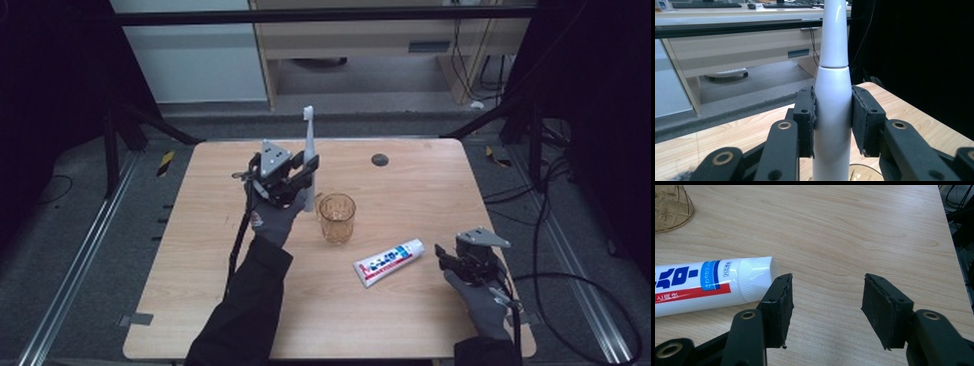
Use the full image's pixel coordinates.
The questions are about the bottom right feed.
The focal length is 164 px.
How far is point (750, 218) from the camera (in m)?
0.22
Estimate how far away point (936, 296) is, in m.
0.17
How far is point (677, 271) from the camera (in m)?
0.13
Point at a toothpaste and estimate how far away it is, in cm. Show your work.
Location: (707, 284)
Endpoints: (713, 260), (717, 307)
Size in pixels = sqrt((717 - 713)**2 + (307 - 260)**2) = 47 px
Physical size ~ 3.9 cm
Depth = focal length * physical size / size in pixels = 164 * 3.9 / 47 = 13.6 cm
